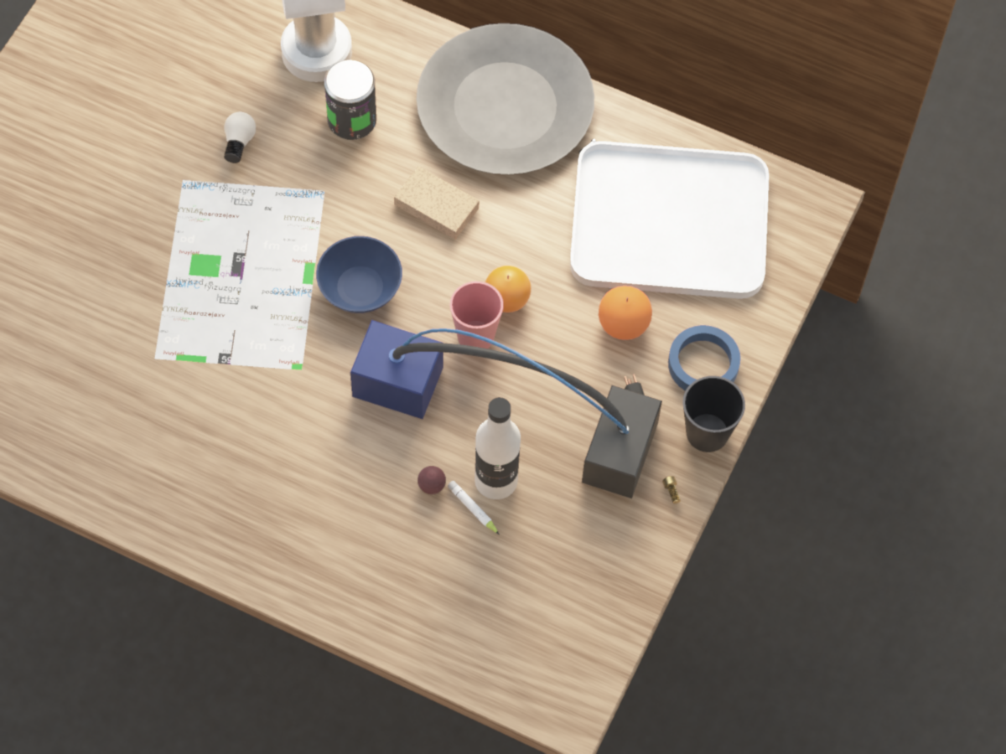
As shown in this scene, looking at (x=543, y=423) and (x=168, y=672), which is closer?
(x=543, y=423)

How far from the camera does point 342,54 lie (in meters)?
3.603

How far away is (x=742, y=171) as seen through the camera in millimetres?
3564

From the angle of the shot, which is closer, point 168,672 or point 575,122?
point 575,122

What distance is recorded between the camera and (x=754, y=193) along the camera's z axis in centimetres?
354.7

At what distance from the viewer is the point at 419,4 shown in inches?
164.60

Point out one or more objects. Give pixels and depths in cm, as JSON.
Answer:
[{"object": "ball", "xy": [432, 480], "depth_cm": 329.0}, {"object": "bulb", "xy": [238, 135], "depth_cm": 353.2}]

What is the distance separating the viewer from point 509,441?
318.3 cm

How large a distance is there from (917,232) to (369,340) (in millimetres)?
1466

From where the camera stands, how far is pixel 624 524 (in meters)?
3.308

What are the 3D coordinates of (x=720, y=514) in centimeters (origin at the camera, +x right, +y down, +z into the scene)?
(37.8, 24.0, 416.8)

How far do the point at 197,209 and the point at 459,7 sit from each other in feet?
2.683

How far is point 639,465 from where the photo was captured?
3.267 metres

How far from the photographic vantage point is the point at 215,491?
3.318 metres

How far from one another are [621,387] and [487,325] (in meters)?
0.220

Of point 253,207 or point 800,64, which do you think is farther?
point 800,64

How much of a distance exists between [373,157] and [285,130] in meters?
0.140

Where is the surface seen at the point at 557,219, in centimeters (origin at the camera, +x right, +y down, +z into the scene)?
(7.9, -23.1, 352.3)
